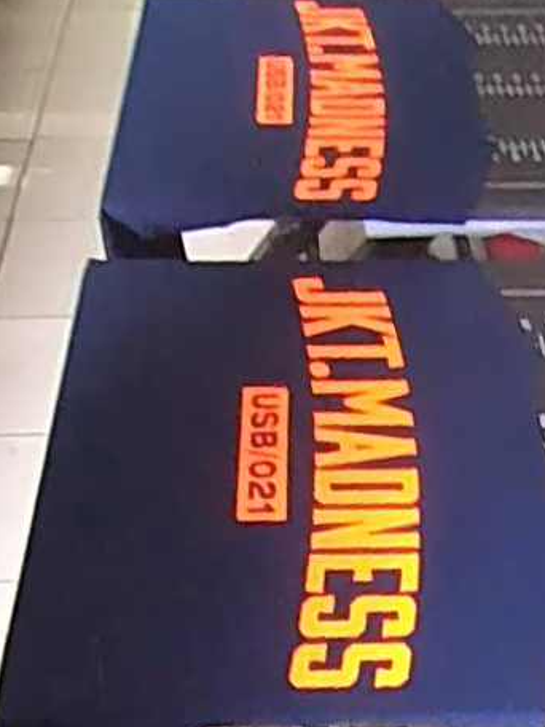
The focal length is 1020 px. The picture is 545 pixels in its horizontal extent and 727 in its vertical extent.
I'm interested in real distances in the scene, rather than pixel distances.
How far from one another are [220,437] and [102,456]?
8.6 cm

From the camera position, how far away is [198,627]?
0.640 metres

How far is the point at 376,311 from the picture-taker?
829mm

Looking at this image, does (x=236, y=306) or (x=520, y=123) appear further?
(x=520, y=123)

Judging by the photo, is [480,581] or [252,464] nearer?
[480,581]

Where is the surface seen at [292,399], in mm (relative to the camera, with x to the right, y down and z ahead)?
(16, 27, 765)

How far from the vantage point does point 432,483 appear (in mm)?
707

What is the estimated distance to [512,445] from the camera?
0.731 meters

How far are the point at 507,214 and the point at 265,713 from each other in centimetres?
53.3

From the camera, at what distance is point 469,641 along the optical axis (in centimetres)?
61.7

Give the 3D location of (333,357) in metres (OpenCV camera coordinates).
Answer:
(0.049, -0.004, 0.804)

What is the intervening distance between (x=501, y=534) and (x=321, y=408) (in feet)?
0.558

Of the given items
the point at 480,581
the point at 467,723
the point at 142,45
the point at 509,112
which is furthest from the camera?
the point at 142,45

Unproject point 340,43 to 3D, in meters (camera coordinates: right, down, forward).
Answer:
(0.078, -0.360, 1.154)

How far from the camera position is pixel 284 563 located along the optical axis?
2.192 ft

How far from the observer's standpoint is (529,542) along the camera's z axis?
66.9 cm

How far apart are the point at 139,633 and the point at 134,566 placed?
0.154 feet

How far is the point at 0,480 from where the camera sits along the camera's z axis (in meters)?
2.100

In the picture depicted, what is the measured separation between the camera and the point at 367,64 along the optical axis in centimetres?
109.6

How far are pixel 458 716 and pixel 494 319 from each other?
346 millimetres

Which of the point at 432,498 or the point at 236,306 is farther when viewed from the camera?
the point at 236,306

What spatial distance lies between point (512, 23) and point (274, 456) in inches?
27.18

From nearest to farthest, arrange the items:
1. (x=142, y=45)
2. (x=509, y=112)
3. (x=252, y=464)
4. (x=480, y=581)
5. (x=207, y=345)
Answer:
(x=480, y=581), (x=252, y=464), (x=207, y=345), (x=509, y=112), (x=142, y=45)
